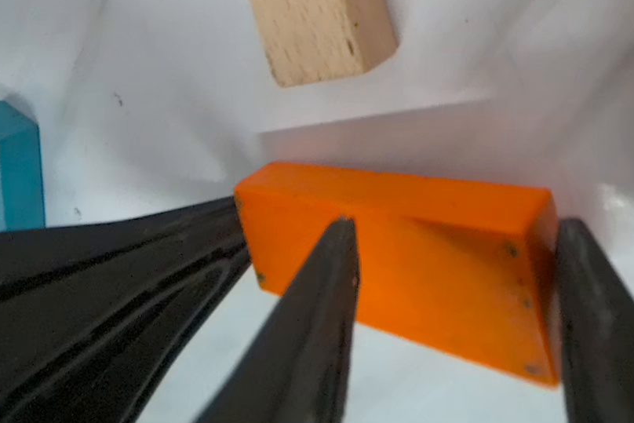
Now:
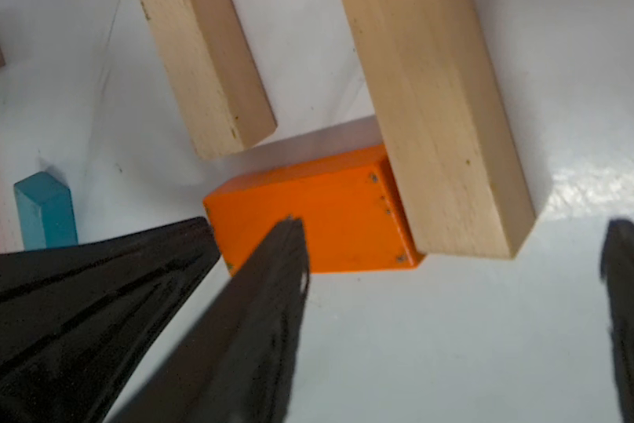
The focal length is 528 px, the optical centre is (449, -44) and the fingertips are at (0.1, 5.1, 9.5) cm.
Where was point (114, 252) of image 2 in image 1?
[149, 234]
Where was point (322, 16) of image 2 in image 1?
out of view
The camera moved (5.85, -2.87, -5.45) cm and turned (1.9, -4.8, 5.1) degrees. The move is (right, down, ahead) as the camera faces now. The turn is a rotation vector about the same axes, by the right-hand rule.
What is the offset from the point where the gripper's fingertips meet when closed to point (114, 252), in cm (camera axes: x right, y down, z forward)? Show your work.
Match in image 1: (149, 234)
Lens distortion: small
Corrected for the turn = (149, 234) rotated by (-1.9, 4.8, -5.1) degrees = (226, 268)
Shift in x = 226 - 114 = 112 px
Pixels from centre = 226 - 449 = -223 px
Depth = (focal length * move right - pixels from centre * move ahead) / shift = (528 * 5.85 - (-223) * (-5.45)) / 112 = (3088.8 - 1215.35) / 112 = 1873.45 / 112 = 16.7 cm
Right of the camera ~ -10.6 cm
Down from the camera ~ 8.8 cm
Offset = (right, down, depth) - fingertips = (-10.6, 8.8, 16.7) - (0.1, 5.1, 9.5) = (-10.7, 3.7, 7.2) cm
Between the fingers? no
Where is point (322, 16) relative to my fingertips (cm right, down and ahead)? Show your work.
Match in image 1: out of view, so can't triangulate
Depth ~ 15.9 cm
Right of the camera = (x - centre x) * depth / focal length = (322 - 449) * 15.9 / 528 = -3.8 cm
Down from the camera = (y - centre y) * depth / focal length = (16 - (-44)) * 15.9 / 528 = 1.8 cm
Offset = (right, down, depth) - fingertips = (-3.8, 1.8, 15.9) - (0.1, 5.1, 9.5) = (-3.9, -3.3, 6.4) cm
Between the fingers? no
